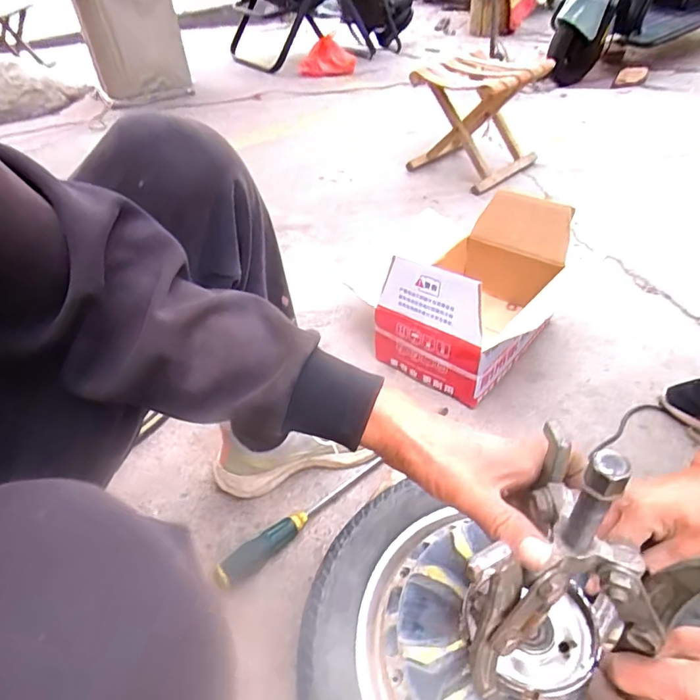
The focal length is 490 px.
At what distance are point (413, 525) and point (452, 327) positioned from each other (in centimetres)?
34.9

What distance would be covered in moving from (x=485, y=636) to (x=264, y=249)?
35.0cm

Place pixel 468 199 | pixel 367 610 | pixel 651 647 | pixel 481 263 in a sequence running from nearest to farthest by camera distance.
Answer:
1. pixel 651 647
2. pixel 367 610
3. pixel 481 263
4. pixel 468 199

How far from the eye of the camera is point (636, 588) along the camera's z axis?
0.878 feet

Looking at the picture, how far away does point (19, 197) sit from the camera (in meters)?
0.27

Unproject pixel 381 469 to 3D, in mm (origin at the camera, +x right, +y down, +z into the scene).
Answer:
(48, 179, 732)

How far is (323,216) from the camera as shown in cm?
133.8

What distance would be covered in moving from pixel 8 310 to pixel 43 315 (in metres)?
0.02

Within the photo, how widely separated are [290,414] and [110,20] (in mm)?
2297

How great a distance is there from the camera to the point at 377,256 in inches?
45.61

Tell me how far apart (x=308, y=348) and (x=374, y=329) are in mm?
535

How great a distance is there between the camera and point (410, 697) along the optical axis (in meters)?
0.37

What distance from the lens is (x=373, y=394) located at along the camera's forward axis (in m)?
0.33

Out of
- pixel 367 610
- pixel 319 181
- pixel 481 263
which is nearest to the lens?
pixel 367 610

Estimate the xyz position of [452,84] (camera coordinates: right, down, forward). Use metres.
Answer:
(0.289, -0.749, 1.379)

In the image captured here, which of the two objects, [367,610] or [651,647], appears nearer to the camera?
[651,647]

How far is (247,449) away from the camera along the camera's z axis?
0.65m

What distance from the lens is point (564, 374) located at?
2.839 feet

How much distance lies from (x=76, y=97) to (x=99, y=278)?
241.8 cm

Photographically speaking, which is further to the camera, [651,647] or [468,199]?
[468,199]

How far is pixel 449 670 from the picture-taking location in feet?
1.24

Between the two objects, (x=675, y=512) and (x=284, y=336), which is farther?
(x=675, y=512)

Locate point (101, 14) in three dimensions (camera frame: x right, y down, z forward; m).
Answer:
(-1.002, -1.352, 1.972)
